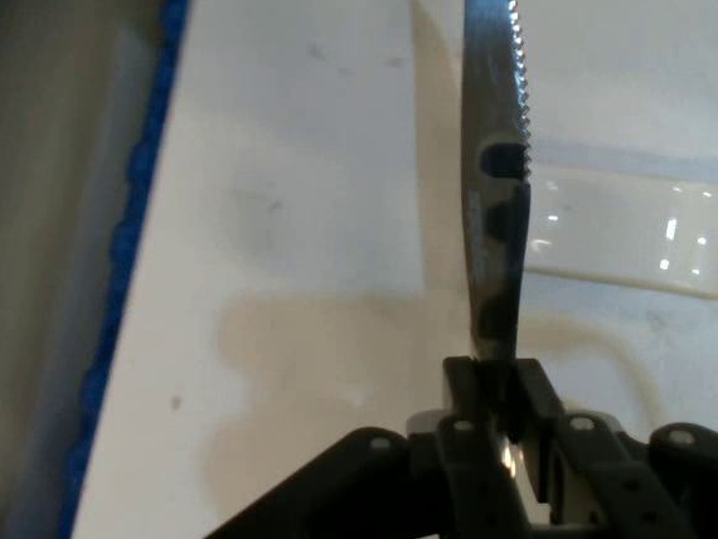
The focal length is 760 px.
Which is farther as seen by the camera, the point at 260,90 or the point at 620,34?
the point at 260,90

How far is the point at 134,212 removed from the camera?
50.5cm

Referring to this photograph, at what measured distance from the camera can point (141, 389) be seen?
0.266 m

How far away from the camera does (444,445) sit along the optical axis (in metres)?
0.130

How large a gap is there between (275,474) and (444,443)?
13.9 centimetres

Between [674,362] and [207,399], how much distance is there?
151mm

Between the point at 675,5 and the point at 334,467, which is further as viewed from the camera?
the point at 675,5

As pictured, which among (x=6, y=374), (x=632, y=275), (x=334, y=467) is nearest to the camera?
(x=334, y=467)

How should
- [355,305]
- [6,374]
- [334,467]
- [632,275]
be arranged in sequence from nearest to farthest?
[334,467] → [632,275] → [355,305] → [6,374]

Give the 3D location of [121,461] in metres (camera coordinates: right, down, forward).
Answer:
(-0.083, 0.067, 0.268)

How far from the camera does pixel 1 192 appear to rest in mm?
406

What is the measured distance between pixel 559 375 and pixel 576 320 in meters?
0.018

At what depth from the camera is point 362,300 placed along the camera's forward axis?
0.823 ft

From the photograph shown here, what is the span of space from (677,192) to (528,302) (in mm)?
54

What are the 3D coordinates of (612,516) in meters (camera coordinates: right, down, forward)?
(0.034, 0.033, 0.102)

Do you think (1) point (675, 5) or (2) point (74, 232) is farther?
(2) point (74, 232)

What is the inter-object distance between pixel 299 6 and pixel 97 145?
282mm

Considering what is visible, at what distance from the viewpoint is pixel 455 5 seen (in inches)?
9.67

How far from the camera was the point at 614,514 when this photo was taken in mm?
102

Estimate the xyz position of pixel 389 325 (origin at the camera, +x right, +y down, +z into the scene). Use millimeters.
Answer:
(10, 18, 249)

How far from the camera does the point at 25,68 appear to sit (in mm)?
393

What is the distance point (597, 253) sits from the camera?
8.73 inches

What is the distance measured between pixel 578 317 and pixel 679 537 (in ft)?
0.473
